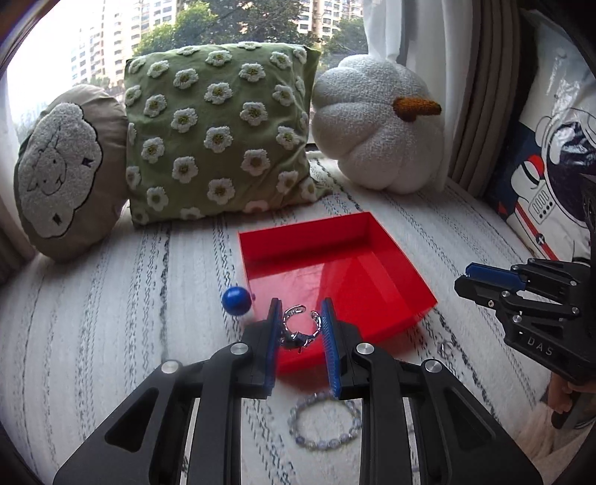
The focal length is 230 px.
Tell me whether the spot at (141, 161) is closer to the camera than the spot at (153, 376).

nope

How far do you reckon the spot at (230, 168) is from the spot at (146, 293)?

9.3in

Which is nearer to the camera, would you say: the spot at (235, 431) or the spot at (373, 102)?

the spot at (235, 431)

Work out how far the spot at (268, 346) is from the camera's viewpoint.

3.2in

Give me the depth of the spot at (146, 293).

11.1in

